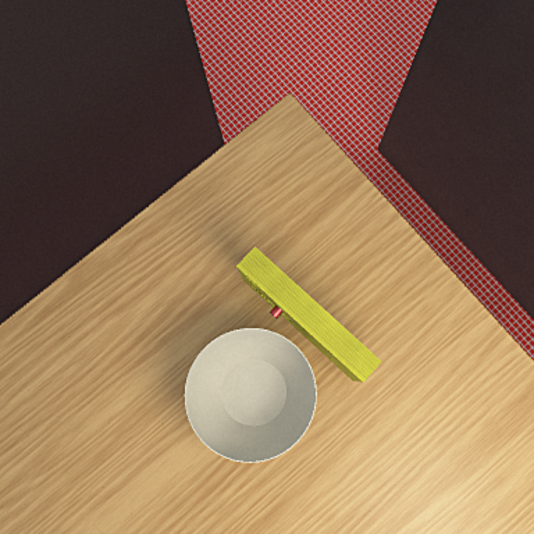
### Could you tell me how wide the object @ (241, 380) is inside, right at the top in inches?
5.7

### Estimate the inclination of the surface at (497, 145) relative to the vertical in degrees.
0

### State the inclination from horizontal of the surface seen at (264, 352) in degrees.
55

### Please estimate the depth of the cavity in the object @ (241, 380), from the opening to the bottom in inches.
2.7

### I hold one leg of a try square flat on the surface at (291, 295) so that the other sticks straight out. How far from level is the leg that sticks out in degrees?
90

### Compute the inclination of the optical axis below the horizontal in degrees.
80

